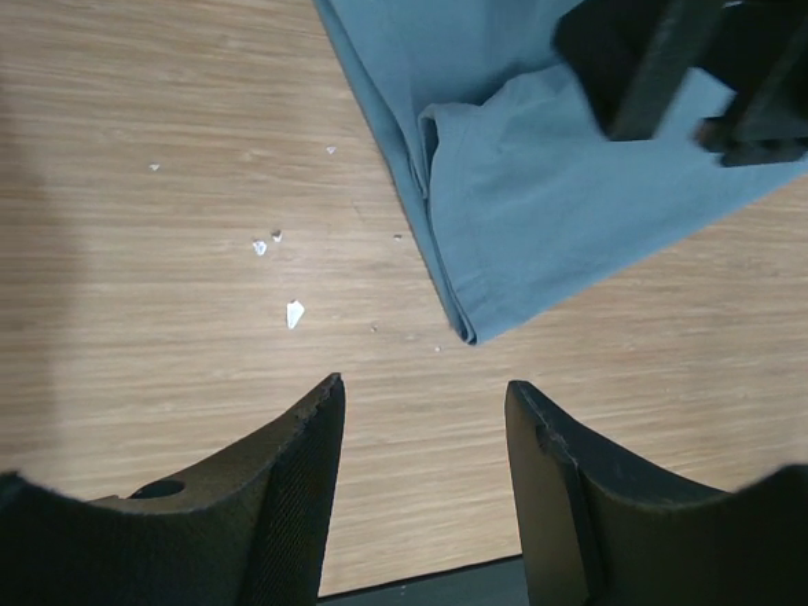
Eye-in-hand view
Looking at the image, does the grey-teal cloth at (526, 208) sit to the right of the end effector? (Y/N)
Y
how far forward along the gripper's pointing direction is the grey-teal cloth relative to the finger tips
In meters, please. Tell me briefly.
Estimated 0.170 m.
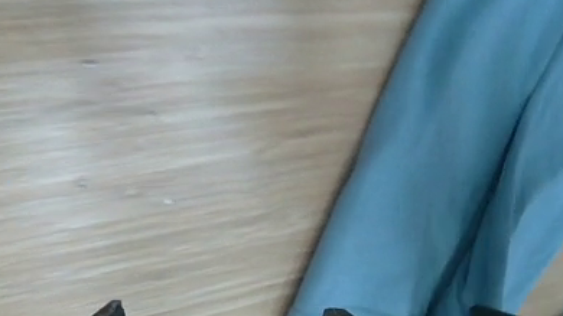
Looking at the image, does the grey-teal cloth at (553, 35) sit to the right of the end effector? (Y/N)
Y
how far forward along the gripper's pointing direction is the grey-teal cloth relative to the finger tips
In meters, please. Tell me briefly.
Estimated 0.222 m.
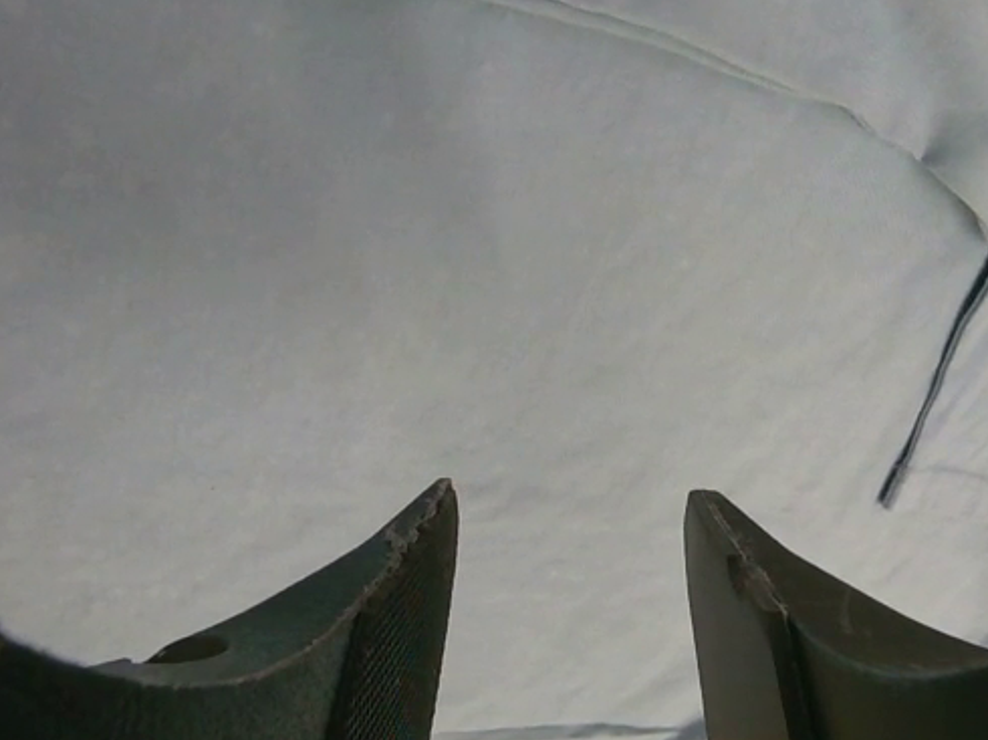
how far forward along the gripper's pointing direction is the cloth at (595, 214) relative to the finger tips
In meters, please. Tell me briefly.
Estimated 0.101 m.
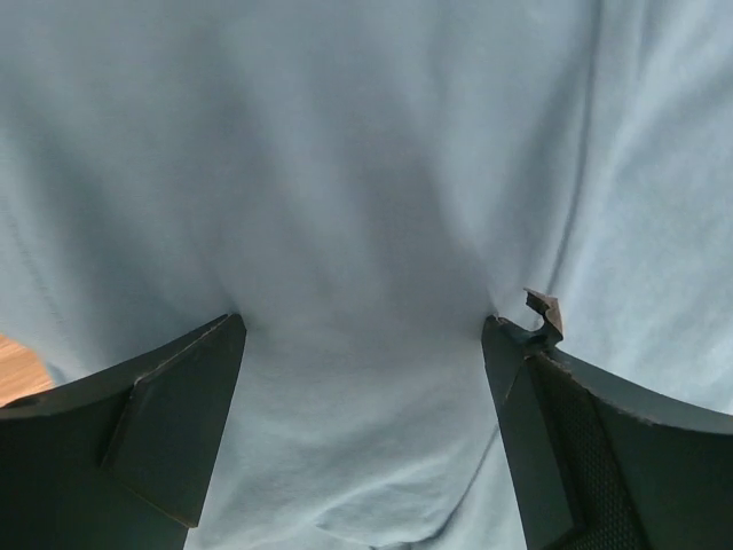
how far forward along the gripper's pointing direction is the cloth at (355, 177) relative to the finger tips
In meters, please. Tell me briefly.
Estimated 0.031 m.
